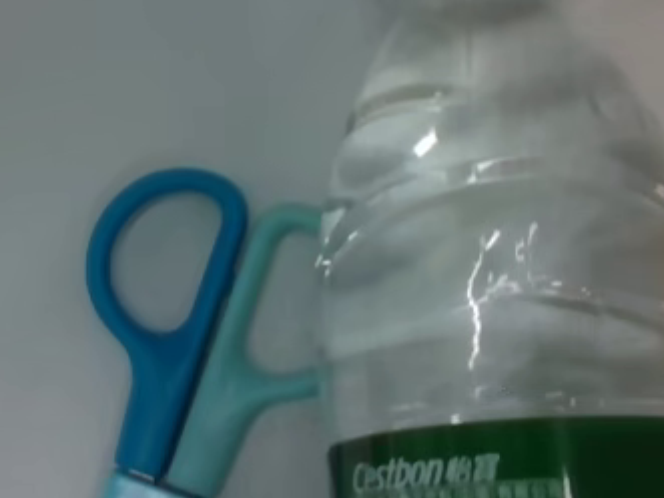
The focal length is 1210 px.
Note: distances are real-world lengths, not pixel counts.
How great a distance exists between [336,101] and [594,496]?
9.5cm

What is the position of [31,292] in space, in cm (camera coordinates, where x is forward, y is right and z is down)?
(22.4, -5.6, 0.8)

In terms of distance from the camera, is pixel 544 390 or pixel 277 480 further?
pixel 277 480

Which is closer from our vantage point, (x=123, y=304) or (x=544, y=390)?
(x=544, y=390)

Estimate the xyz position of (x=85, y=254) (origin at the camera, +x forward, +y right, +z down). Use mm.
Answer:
(225, -46, 1)

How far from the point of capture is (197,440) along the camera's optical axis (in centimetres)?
21.8

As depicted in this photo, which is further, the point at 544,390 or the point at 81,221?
the point at 81,221

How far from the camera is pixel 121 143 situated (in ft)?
0.743

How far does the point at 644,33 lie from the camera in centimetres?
22.5

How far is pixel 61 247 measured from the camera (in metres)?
0.225

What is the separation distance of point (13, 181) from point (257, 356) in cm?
5.7

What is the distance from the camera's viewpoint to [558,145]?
0.184 meters

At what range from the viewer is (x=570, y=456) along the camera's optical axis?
0.520ft

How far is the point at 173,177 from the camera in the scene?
224 mm

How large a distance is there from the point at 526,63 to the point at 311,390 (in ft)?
0.227

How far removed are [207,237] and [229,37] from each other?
0.127ft

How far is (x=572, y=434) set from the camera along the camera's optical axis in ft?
0.523

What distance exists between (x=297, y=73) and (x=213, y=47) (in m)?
0.017

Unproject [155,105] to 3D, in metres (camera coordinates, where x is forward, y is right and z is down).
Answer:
(0.227, -0.033, -0.027)

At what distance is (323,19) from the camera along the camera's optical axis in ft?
0.747
